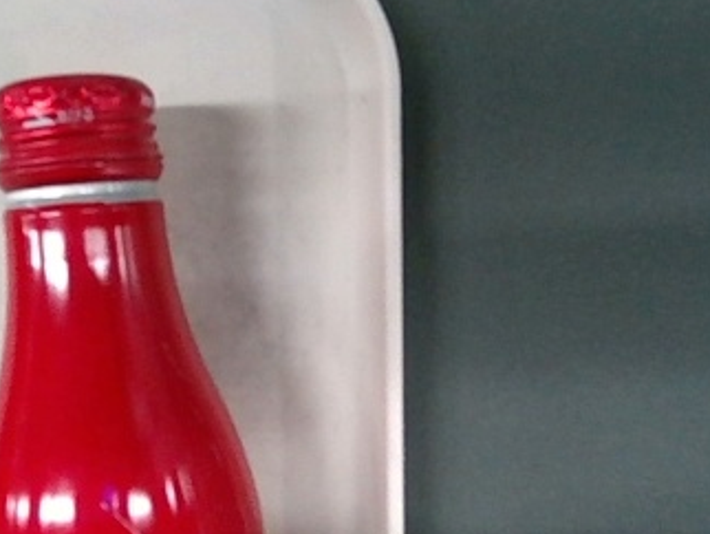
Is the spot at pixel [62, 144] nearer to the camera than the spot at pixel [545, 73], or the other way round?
the spot at pixel [62, 144]
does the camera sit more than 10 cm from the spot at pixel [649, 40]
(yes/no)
yes
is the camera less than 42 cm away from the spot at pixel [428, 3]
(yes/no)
yes
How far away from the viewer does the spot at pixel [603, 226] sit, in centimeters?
18.2 cm
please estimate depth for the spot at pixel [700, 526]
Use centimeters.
18.7 cm
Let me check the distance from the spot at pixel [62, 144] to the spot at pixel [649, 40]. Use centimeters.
11.9 cm
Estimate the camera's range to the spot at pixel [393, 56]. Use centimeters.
16.6 cm
